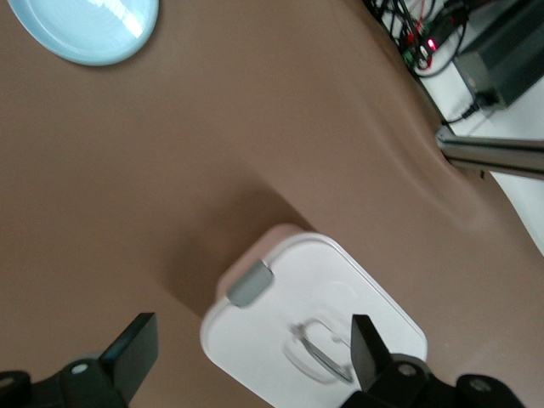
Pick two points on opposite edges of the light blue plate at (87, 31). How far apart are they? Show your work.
Actual span: about 15.3 cm
Edges: (30, 32), (150, 32)
Span in the image = 150 - 30 = 120 px
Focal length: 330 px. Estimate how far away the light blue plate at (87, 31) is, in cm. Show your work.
Distance from the camera = focal length * actual span / span in the image = 330 * 15.3 / 120 = 42.1 cm
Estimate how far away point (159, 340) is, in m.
0.590
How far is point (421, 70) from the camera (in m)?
0.558
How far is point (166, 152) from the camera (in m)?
0.516
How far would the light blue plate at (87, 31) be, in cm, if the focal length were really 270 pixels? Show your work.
Distance from the camera = focal length * actual span / span in the image = 270 * 15.3 / 120 = 34.4 cm
